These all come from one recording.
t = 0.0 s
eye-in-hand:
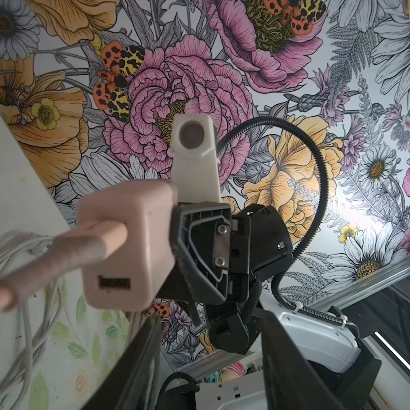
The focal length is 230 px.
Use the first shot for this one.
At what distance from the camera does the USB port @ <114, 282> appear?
3.2 inches
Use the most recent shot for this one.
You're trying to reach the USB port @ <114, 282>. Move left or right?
left
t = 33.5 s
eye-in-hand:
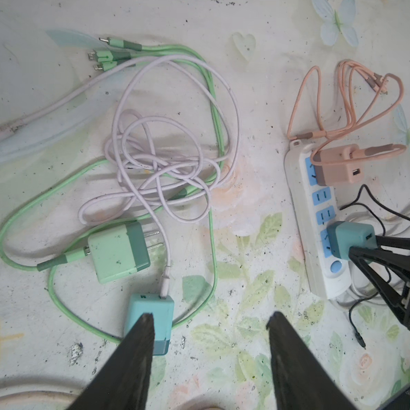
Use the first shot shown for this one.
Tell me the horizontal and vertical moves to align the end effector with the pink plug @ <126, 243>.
1.1 inches to the left, then 1.5 inches up
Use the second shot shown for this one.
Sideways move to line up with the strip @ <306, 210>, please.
4.9 inches to the right
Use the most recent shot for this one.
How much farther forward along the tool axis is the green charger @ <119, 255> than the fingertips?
3.9 inches
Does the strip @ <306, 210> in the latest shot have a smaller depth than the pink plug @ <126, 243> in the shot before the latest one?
no
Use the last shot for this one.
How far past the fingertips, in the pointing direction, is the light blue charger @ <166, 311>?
3.5 inches
